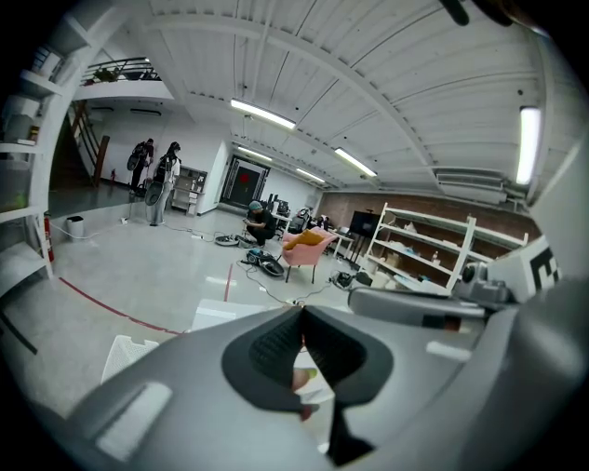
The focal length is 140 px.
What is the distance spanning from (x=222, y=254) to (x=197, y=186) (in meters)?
2.755

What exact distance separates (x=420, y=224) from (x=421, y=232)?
7.82 inches

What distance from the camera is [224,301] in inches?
47.51

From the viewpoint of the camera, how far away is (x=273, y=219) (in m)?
2.975

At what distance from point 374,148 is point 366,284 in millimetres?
2999

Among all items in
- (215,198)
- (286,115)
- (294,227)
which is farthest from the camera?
(215,198)

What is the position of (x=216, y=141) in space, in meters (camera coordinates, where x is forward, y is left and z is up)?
(3.367, 2.279, 2.712)

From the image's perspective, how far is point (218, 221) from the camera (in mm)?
3936

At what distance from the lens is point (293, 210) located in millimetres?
6169

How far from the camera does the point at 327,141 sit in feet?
9.717

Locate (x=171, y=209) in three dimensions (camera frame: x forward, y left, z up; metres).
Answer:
(3.309, 3.540, 0.747)

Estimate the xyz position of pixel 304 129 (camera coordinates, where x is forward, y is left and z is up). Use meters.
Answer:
(2.816, -0.218, 2.459)

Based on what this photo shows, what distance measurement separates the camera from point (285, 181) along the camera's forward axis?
18.785 feet

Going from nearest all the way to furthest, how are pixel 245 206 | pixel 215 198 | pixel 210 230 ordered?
pixel 210 230, pixel 215 198, pixel 245 206

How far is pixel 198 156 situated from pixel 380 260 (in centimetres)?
553.5

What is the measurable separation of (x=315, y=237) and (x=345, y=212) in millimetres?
3985

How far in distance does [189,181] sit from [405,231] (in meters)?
5.622

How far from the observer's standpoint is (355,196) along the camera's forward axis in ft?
16.679

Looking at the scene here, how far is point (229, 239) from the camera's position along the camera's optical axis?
252.7cm

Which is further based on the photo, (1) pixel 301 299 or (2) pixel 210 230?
(2) pixel 210 230

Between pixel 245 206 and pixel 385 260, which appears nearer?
pixel 385 260

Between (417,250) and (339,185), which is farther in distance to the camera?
(339,185)

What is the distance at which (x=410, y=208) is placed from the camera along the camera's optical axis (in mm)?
3023
